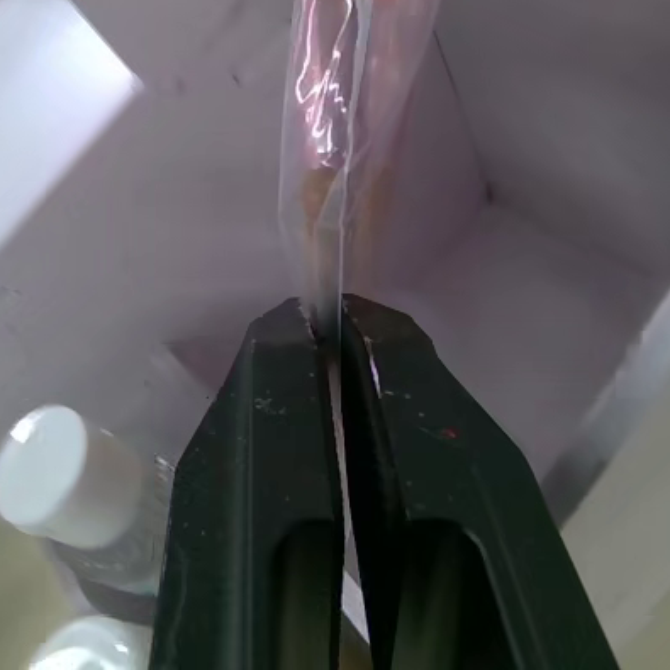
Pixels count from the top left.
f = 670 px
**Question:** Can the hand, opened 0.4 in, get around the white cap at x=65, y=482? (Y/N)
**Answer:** N

